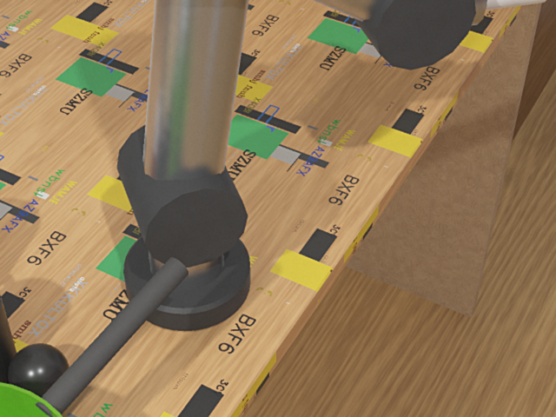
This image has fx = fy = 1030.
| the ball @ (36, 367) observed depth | 942 mm |
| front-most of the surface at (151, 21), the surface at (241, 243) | the surface at (241, 243) |
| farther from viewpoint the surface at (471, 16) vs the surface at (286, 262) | the surface at (286, 262) |
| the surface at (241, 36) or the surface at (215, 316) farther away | the surface at (215, 316) |
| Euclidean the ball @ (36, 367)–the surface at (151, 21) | 632 mm |
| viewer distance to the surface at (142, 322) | 892 mm |
